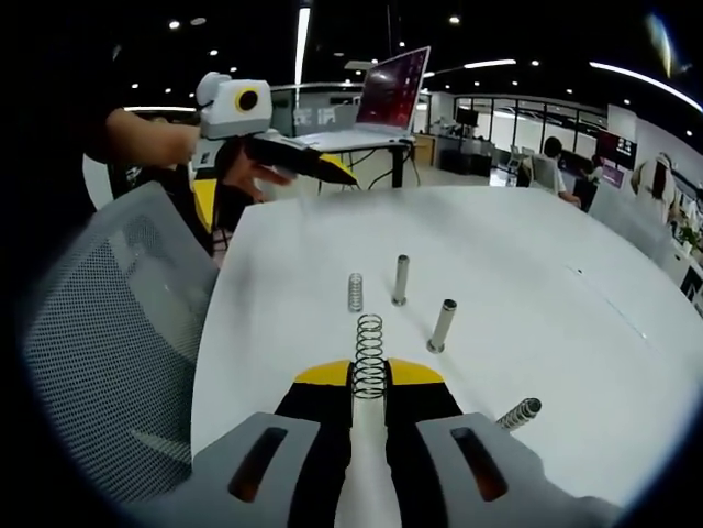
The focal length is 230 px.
(1) Tell me the distance from the viewpoint to the bare pins at 401,281. (in mm) Leave out the unit.
Solution: 240
(2) closer one? pixel 181,387 / pixel 502,219
Solution: pixel 181,387
(3) How far does the camera sit from pixel 201,141? (in mm) Leave out the unit.
Solution: 176
(4) Is pixel 335,85 farther from the camera than pixel 225,371?
Solution: Yes
(5) What depth would a depth sensor at the camera report for pixel 256,84? (in mm) Leave out the unit.
Solution: 172
(6) In the actual world, pixel 225,371 is how far from the bare pins at 401,281? (in mm) Leave out the unit.
Solution: 199
(7) What distance separates pixel 209,325 from the camera? (in mm) Leave out the unit.
Solution: 219
